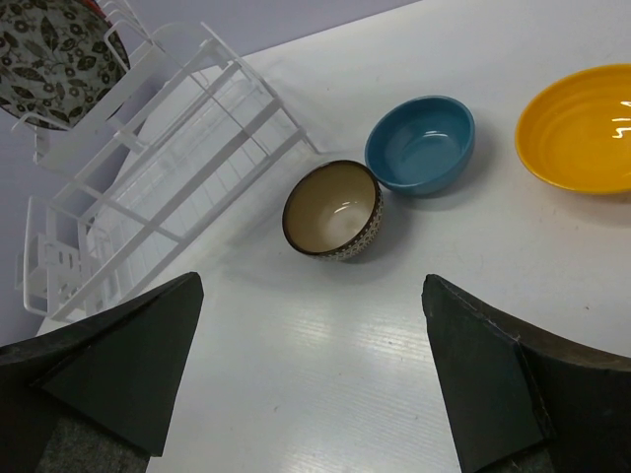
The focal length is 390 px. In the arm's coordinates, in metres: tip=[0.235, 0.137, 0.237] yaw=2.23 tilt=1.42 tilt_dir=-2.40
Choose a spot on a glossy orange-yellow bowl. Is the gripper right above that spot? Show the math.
Glossy orange-yellow bowl: pixel (573, 135)
Spot straight below the gripper: (457, 376)
Gap right in the picture: about 0.139 m
Gap up in the picture: about 0.194 m
Picture right, in the arm's axes = (cos(yaw), sin(yaw)) = (cos(2.23), sin(2.23)) = (-0.612, 0.790)
Picture up, in the arm's axes = (-sin(yaw), cos(yaw)) = (-0.790, -0.612)
Move = gap right * picture right + gap up * picture up = 0.139 * (-0.612, 0.790) + 0.194 * (-0.790, -0.612) = (-0.238, -0.009) m
Goal = tip + move = (0.235, 0.137) + (-0.238, -0.009) = (-0.003, 0.128) m
Length of the move = sqrt((-0.238)^2 + (-0.009)^2) = 0.238 m
Lined up (within 0.02 m)? 0.238 >= 0.02, so no
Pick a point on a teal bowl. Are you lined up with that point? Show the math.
Teal bowl: pixel (419, 148)
Spot straight below the gripper: (457, 376)
Gap right in the picture: about -0.002 m
Gap up in the picture: about 0.248 m
Picture right, in the arm's axes = (cos(yaw), sin(yaw)) = (cos(2.23), sin(2.23)) = (-0.612, 0.790)
Picture up, in the arm's axes = (-sin(yaw), cos(yaw)) = (-0.790, -0.612)
Move = gap right * picture right + gap up * picture up = -0.002 * (-0.612, 0.790) + 0.248 * (-0.790, -0.612) = (-0.195, -0.153) m
Goal = tip + move = (0.235, 0.137) + (-0.195, -0.153) = (0.040, -0.016) m
Length of the move = sqrt((-0.195)^2 + (-0.153)^2) = 0.248 m
Lined up (within 0.02 m)? 0.248 >= 0.02, so no
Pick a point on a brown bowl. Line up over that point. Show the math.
Brown bowl: pixel (333, 209)
Spot straight below the gripper: (457, 376)
Gap right in the picture: about -0.107 m
Gap up in the picture: about 0.192 m
Picture right, in the arm's axes = (cos(yaw), sin(yaw)) = (cos(2.23), sin(2.23)) = (-0.612, 0.790)
Picture up, in the arm's axes = (-sin(yaw), cos(yaw)) = (-0.790, -0.612)
Move = gap right * picture right + gap up * picture up = -0.107 * (-0.612, 0.790) + 0.192 * (-0.790, -0.612) = (-0.086, -0.202) m
Goal = tip + move = (0.235, 0.137) + (-0.086, -0.202) = (0.149, -0.065) m
Length of the move = sqrt((-0.086)^2 + (-0.202)^2) = 0.220 m
Lined up already (within 0.02 m)? 0.220 >= 0.02, so no
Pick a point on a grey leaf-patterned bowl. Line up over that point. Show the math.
Grey leaf-patterned bowl: pixel (60, 68)
Spot straight below the gripper: (457, 376)
Gap right in the picture: about -0.232 m
Gap up in the picture: about 0.229 m
Picture right, in the arm's axes = (cos(yaw), sin(yaw)) = (cos(2.23), sin(2.23)) = (-0.612, 0.790)
Picture up, in the arm's axes = (-sin(yaw), cos(yaw)) = (-0.790, -0.612)
Move = gap right * picture right + gap up * picture up = -0.232 * (-0.612, 0.790) + 0.229 * (-0.790, -0.612) = (-0.039, -0.323) m
Goal = tip + move = (0.235, 0.137) + (-0.039, -0.323) = (0.196, -0.186) m
Length of the move = sqrt((-0.039)^2 + (-0.323)^2) = 0.325 m
Lined up already (within 0.02 m)? 0.325 >= 0.02, so no
